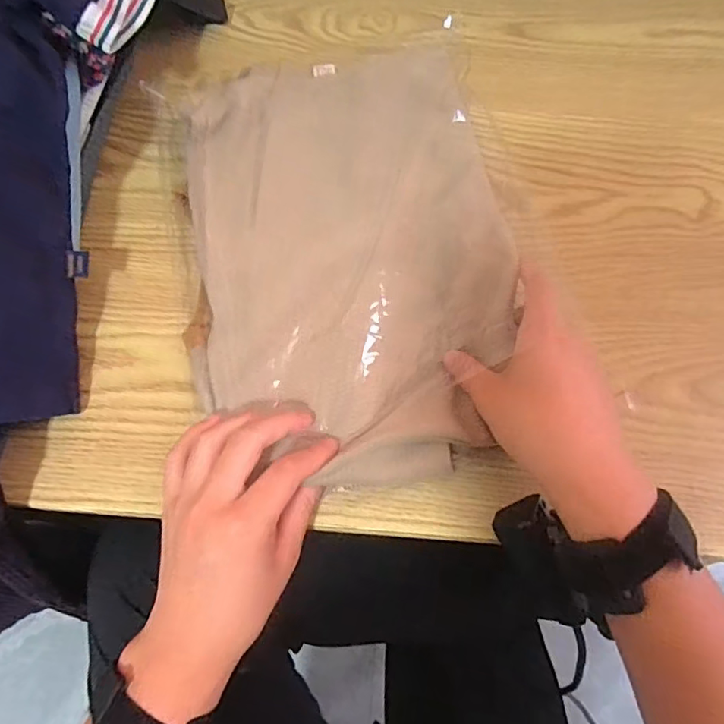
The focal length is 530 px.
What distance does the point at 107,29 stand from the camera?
1.256 ft

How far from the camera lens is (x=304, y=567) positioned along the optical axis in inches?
19.59

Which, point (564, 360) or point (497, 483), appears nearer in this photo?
point (564, 360)

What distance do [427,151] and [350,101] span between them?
8.7cm

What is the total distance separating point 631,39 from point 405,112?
0.26 meters

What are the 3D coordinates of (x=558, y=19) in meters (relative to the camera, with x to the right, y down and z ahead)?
(0.194, -0.339, 0.526)

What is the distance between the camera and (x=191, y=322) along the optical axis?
394 millimetres

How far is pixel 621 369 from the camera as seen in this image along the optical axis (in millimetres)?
373

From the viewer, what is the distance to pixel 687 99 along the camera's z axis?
47.5cm

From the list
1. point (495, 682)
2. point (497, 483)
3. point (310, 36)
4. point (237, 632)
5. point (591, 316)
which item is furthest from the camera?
point (310, 36)

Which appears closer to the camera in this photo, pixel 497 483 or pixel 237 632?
pixel 237 632

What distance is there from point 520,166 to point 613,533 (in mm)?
306

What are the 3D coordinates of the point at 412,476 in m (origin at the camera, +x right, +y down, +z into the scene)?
(0.031, 0.071, 0.329)

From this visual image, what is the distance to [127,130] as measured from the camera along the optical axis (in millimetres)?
473

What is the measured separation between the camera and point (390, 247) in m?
0.38

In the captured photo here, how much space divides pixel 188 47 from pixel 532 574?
590 millimetres

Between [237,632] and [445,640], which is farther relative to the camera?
[445,640]

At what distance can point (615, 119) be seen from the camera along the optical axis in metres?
0.47

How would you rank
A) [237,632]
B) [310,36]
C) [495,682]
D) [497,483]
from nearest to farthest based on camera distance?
[237,632] < [497,483] < [495,682] < [310,36]

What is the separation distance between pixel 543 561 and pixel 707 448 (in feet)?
0.60

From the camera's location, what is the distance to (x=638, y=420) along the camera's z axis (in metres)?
0.36

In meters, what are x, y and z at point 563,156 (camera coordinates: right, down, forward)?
(0.170, -0.173, 0.447)

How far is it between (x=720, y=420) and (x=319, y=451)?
10.75 inches
